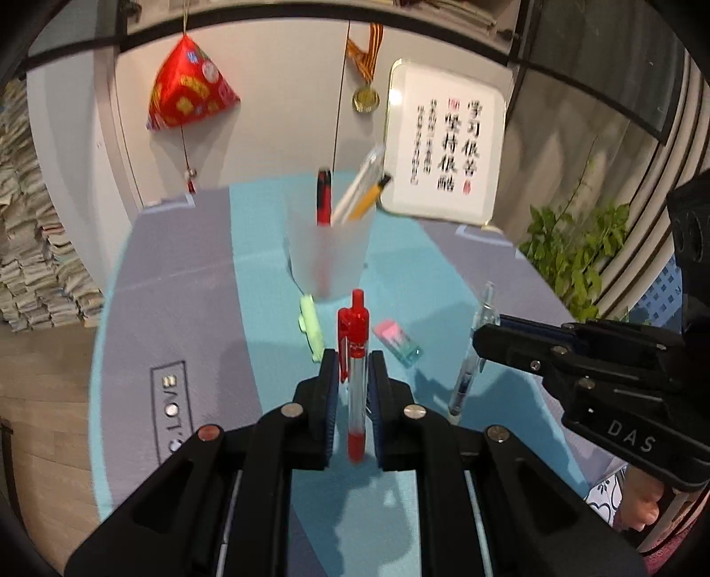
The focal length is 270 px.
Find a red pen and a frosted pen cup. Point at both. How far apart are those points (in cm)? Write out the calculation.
Red pen: pixel (353, 321), depth ≈ 12.0 cm
Frosted pen cup: pixel (326, 257), depth ≈ 22.3 cm
Difference in the image plane ≈ 4.7 cm
Depth difference = 22.3 − 12.0 = 10.3 cm
Total distance = √(difference in the image plane² + depth difference²) = √(4.7² + 10.3²) = 11.3 cm
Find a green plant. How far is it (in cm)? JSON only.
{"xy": [553, 233], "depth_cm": 46.9}
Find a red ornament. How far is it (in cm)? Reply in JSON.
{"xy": [191, 91], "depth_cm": 29.7}
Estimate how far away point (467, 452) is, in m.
0.064
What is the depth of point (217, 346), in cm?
22.0
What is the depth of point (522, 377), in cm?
23.3
